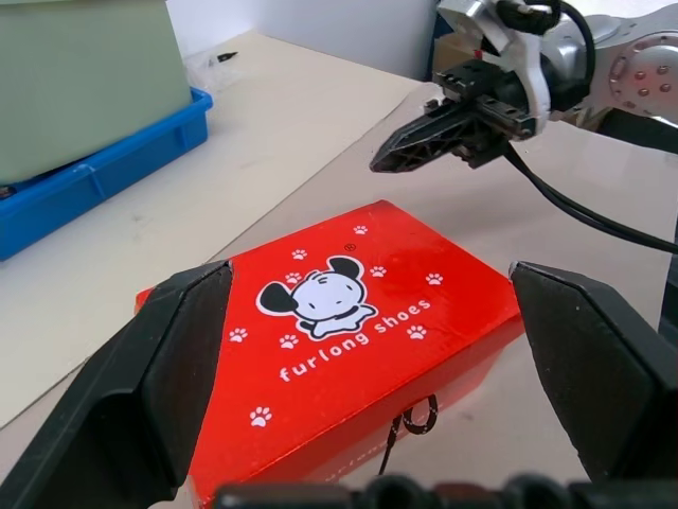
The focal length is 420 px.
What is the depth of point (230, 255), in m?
0.402
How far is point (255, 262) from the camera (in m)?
0.292
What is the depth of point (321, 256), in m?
0.297
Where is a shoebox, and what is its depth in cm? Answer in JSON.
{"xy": [361, 315], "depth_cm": 26.1}
